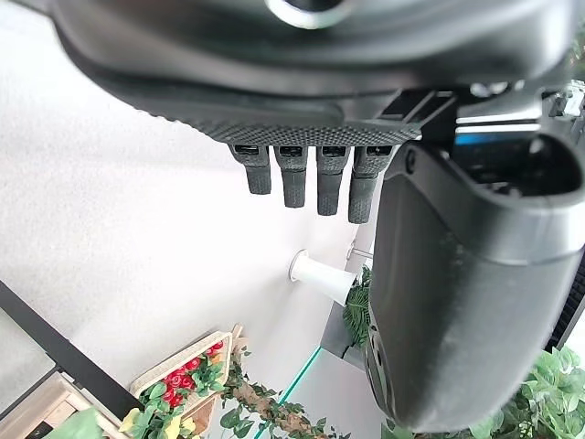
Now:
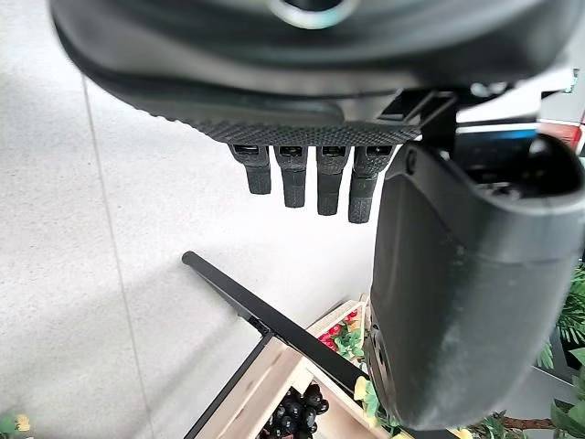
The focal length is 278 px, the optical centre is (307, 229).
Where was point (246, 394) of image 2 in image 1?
[1, 432]
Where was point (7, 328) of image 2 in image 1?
out of view
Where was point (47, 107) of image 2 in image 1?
out of view
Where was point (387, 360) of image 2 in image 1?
on the gripper
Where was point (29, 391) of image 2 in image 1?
out of view
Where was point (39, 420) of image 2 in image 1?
out of view
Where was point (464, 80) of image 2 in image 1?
on the gripper
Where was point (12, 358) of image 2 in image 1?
out of view
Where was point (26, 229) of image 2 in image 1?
out of view
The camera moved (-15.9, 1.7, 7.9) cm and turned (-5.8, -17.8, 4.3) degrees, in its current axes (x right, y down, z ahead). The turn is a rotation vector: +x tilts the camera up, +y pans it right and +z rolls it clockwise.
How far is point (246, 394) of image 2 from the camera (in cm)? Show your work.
Match in image 1: (1, 432)
Lens distortion: too large to triangulate
Depth: about 37.0 cm
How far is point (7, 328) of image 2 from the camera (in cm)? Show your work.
Match in image 1: out of view, so can't triangulate
Depth: about 41.1 cm
